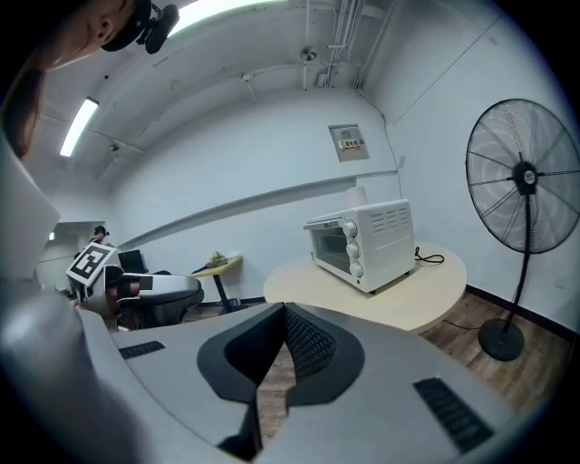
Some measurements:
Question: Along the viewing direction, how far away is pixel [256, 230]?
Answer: about 6 feet

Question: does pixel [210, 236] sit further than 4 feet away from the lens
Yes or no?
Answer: yes

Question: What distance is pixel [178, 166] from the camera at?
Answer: about 5 feet

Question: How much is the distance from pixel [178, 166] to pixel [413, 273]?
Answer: about 9 feet

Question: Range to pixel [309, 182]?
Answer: about 5 feet

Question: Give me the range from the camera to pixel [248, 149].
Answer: about 5 feet

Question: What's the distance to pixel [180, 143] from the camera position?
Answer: about 5 feet

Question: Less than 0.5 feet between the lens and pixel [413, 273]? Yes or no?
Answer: no

